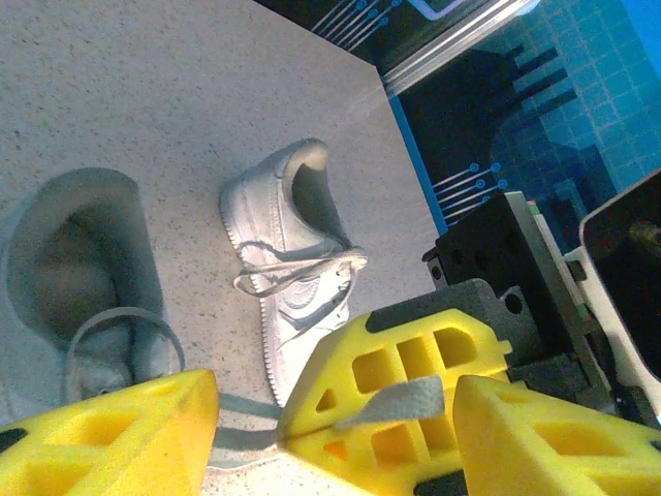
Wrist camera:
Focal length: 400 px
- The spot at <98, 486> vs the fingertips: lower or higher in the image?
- The spot at <98, 486> is lower in the image.
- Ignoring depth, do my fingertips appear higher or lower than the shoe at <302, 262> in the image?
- In the image, the fingertips appear lower than the shoe at <302, 262>.
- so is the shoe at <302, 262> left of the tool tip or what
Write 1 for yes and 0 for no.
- 1
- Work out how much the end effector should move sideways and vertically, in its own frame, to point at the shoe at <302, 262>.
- To line the gripper up with the shoe at <302, 262> in its own frame, it should move 3 cm left and 9 cm down.
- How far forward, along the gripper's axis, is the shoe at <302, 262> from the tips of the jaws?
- In the pointing direction, the distance still to close between the jaws and the shoe at <302, 262> is 23 cm.
